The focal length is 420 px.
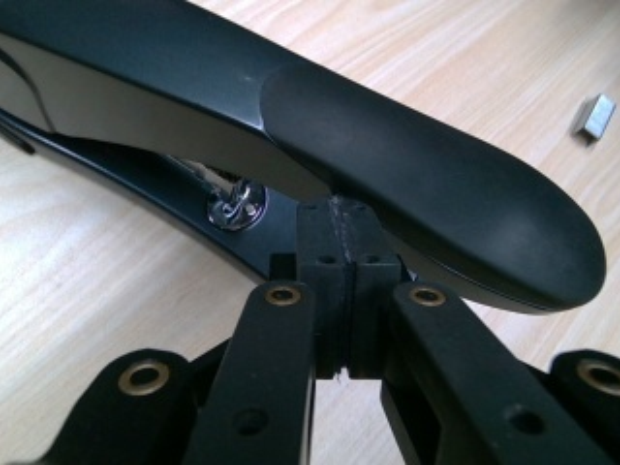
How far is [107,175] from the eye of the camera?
0.170m

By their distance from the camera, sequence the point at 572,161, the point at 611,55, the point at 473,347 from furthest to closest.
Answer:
the point at 611,55, the point at 572,161, the point at 473,347

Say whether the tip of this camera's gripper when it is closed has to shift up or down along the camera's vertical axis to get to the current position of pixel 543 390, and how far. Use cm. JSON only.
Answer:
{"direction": "down", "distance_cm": 1.9}

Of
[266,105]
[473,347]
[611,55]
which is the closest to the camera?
[473,347]

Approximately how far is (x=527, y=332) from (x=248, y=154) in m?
0.167

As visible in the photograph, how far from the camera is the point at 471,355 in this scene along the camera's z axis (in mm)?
63

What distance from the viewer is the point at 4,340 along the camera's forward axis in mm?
152

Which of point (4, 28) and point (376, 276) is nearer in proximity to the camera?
point (376, 276)

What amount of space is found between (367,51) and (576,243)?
172 mm

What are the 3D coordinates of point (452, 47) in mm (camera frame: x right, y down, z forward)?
(87, -114, 259)

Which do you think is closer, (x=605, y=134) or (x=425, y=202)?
(x=425, y=202)

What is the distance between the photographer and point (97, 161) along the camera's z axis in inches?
6.68

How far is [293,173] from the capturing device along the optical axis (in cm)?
11.5

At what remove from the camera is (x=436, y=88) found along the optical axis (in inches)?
9.61

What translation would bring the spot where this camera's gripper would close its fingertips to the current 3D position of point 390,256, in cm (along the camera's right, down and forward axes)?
(0.8, 0.3, -2.7)

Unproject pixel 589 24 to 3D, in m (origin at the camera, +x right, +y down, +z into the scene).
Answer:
(0.199, -0.148, 0.300)

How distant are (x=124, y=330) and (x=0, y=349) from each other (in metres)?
0.043

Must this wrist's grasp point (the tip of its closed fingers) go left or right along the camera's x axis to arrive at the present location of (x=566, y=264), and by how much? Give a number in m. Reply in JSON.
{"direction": "right", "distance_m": 0.058}

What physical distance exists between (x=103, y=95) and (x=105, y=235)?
7.7 cm

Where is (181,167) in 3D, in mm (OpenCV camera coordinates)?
(-55, -27, 177)

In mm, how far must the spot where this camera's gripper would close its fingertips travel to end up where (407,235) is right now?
18

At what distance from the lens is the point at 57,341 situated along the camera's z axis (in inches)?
6.13

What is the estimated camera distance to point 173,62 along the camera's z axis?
0.101 meters

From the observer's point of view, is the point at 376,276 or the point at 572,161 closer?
the point at 376,276

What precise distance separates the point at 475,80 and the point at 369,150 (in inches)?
7.22

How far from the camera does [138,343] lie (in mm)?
162
